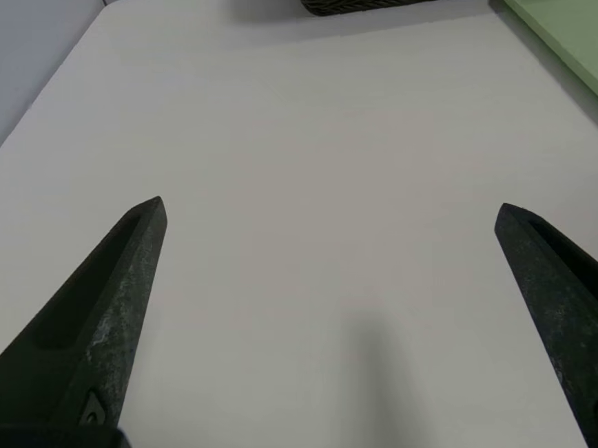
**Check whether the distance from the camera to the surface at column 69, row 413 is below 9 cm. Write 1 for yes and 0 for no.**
1

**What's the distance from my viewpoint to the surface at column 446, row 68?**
About 33.5 cm

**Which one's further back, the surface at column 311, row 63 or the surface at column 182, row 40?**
The surface at column 182, row 40

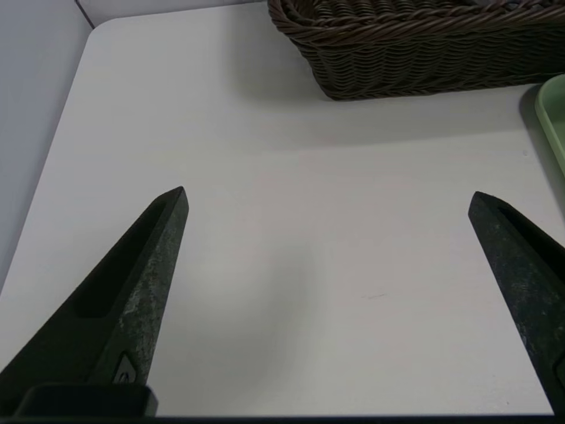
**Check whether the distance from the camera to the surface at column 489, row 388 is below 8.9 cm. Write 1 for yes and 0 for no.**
0

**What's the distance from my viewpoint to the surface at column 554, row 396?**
About 7.9 cm

